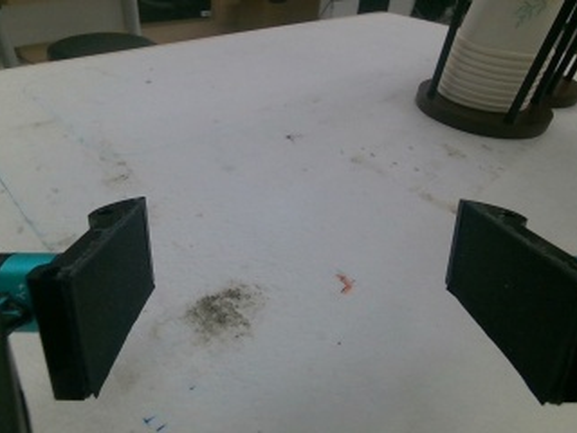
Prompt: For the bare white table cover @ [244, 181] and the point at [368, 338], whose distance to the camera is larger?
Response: The bare white table cover @ [244, 181]

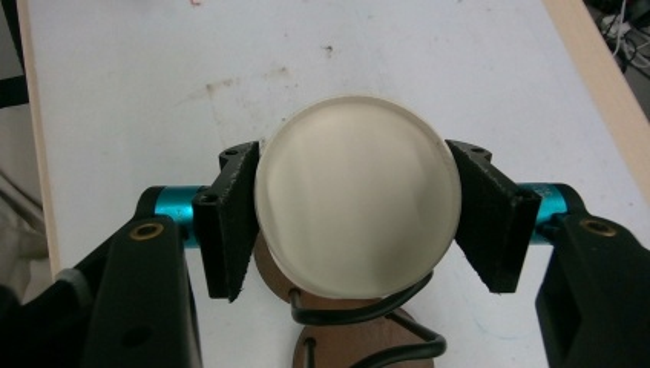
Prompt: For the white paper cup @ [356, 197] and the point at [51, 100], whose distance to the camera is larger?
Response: The point at [51, 100]

